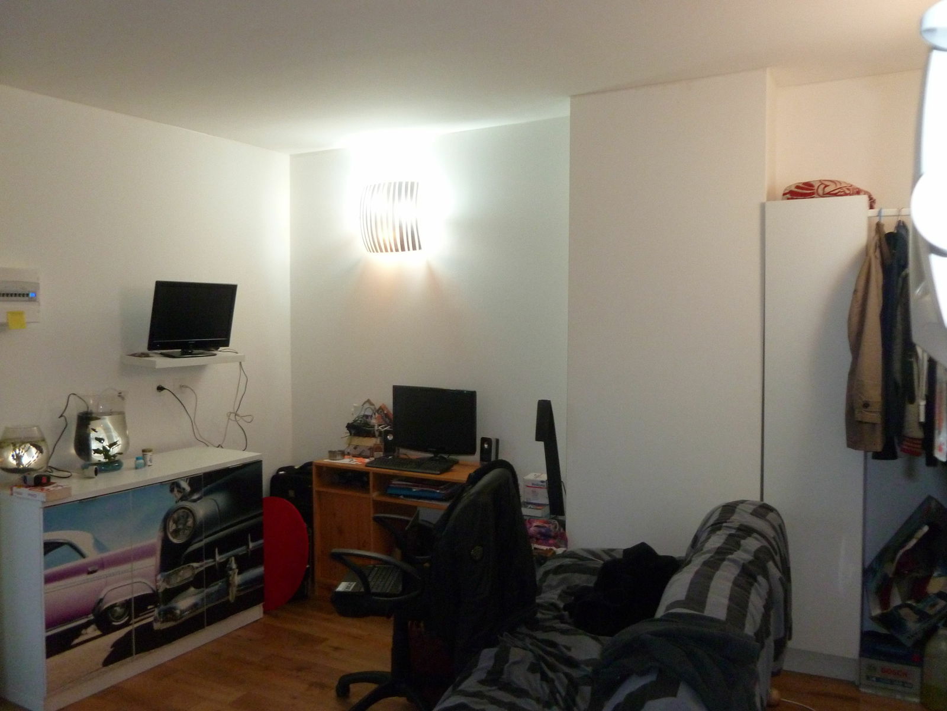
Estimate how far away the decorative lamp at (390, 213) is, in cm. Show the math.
Opposite edges: (390, 181), (390, 253)
Real span ≈ 40.2 cm
Span in the image = 253 - 181 = 72 px
Focal length ≈ 770 px
Depth = focal length · real span / span in the image = 770 · 40.2 / 72 = 429.9 cm
